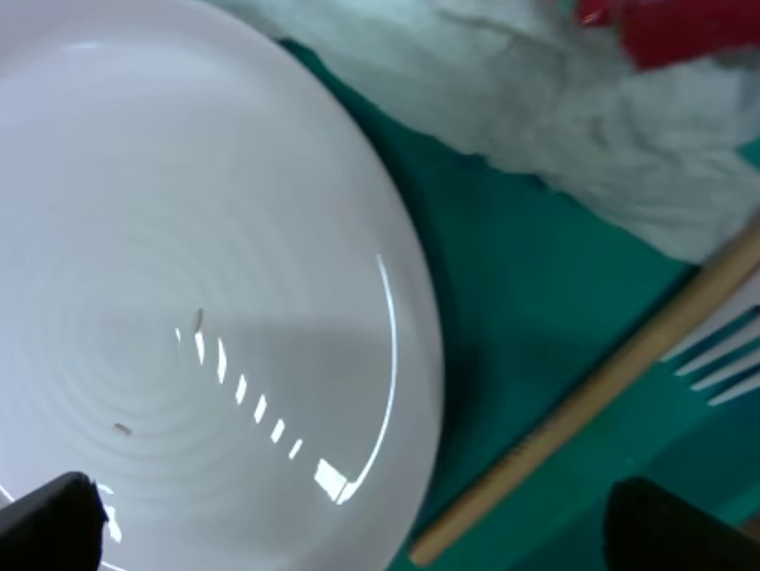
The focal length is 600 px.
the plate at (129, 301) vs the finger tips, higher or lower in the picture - higher
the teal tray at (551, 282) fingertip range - 8 centimeters
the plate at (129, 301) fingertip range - 11 centimeters
